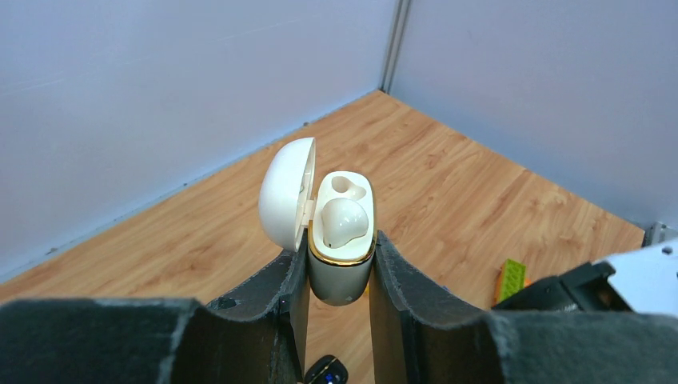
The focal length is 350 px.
[INFO] depth to point (293, 47) (cm): 68.4
[INFO] point (53, 178) vs point (476, 284) farther: point (476, 284)
[INFO] camera-to-point (248, 148) distance (cm): 73.2
[INFO] depth reading for point (580, 91) (cm): 71.2
[INFO] more distant of point (298, 186) / point (641, 185): point (641, 185)
